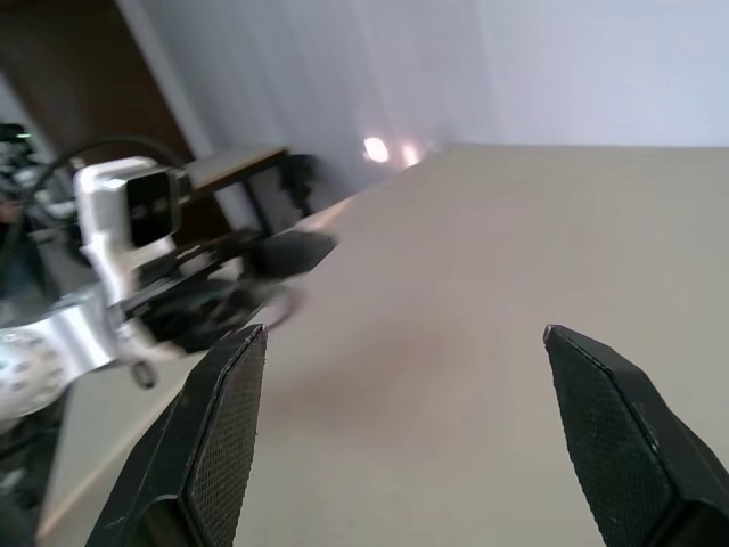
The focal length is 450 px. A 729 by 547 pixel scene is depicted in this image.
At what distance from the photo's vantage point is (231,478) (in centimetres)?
7.7

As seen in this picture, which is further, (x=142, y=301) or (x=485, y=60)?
(x=485, y=60)

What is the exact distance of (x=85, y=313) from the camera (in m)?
0.31

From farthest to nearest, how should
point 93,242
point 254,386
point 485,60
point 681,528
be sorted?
point 485,60, point 93,242, point 254,386, point 681,528

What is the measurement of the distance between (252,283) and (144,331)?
0.217 ft

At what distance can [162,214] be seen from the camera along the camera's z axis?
264 mm

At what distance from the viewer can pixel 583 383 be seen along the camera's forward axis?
0.09 meters

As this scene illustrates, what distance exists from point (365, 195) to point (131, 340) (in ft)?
2.44

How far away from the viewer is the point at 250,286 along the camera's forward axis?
27.3cm

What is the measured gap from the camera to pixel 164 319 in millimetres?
255

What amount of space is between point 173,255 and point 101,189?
0.175ft

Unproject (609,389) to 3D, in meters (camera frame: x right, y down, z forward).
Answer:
(0.043, 0.020, 0.077)

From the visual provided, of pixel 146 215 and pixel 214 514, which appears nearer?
pixel 214 514

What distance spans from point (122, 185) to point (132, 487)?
21.7cm

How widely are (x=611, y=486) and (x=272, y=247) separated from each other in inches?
9.15

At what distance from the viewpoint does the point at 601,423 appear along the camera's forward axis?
0.262 feet

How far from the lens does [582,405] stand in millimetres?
88

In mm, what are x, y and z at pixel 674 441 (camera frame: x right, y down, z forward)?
(48, 25, 67)

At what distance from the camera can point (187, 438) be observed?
2.70 inches

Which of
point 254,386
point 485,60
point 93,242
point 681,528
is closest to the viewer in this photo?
point 681,528

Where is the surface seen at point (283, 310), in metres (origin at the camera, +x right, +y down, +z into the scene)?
(-0.099, 0.048, 0.589)

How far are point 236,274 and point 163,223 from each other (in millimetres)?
51

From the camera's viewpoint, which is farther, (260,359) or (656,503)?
(260,359)
